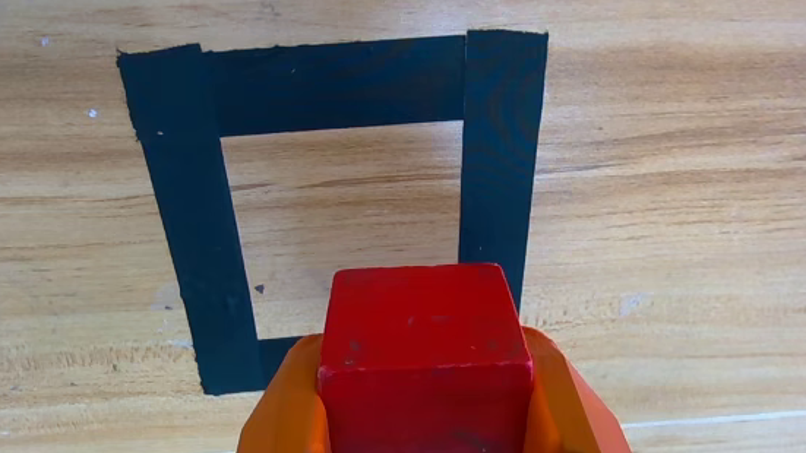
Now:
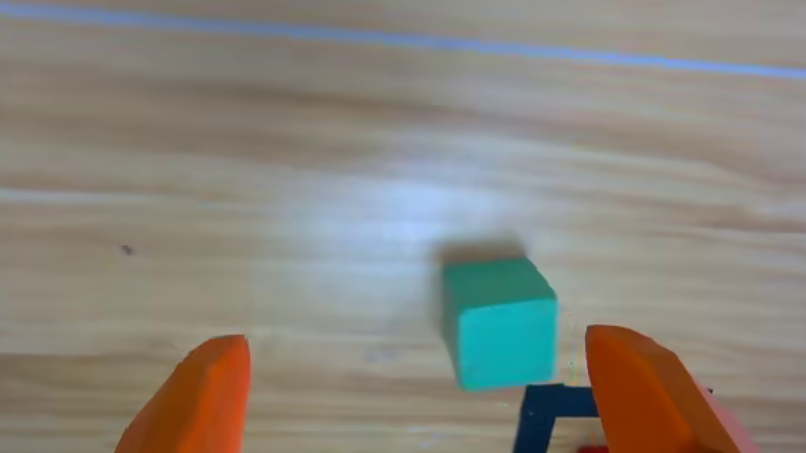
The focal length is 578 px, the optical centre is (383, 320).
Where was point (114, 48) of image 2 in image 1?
out of view
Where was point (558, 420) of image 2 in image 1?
[225, 144]
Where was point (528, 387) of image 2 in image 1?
[124, 63]
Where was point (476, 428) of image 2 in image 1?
[62, 180]
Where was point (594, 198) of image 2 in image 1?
out of view
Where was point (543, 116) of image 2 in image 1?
out of view
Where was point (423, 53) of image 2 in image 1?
out of view
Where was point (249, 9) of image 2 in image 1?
out of view
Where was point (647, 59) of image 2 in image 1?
out of view
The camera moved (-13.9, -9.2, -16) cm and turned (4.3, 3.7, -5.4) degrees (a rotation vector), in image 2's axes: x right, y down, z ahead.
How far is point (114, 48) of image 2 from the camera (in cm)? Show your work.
Match in image 1: out of view, so can't triangulate
Depth by eye ≈ 21.1 cm
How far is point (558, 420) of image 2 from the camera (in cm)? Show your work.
Match in image 1: (225, 144)
Lens distortion: small
Without the rotation = (225, 144) rotated by (-4.3, -3.7, 5.4) degrees = (203, 172)
Shift in x = 203 − 558 = -355 px
Pixels from centre = 203 − 383 = -180 px
Depth = (focal length × move right − pixels from centre × move ahead) / shift = (578 × (-13.9) − (-180) × (-16)) / (-355) = (-8034.2 − 2880) / (-355) = -10914.2 / (-355) = 30.7 cm
